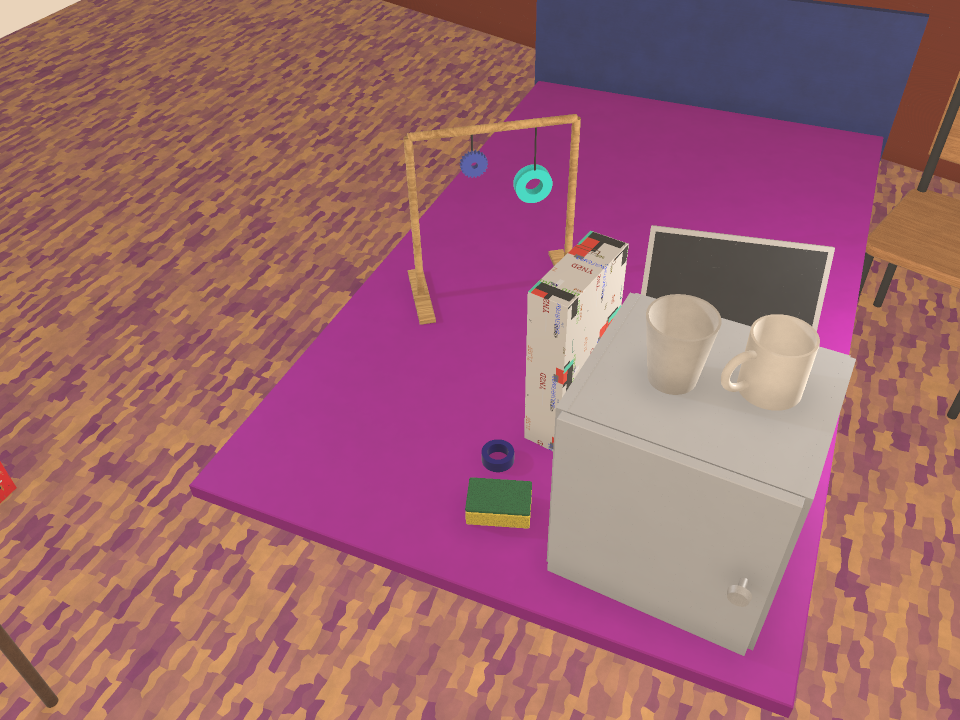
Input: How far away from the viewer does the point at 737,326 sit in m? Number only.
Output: 1.05
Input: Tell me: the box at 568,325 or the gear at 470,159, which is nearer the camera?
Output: box
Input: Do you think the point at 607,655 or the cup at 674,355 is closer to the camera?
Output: cup at 674,355
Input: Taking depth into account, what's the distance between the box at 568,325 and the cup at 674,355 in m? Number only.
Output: 0.24
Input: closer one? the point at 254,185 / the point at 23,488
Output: point at 23,488
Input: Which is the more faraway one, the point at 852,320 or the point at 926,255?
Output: point at 926,255
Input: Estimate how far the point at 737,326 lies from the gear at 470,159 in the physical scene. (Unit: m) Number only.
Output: 0.57
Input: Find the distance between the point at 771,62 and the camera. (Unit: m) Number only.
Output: 2.01
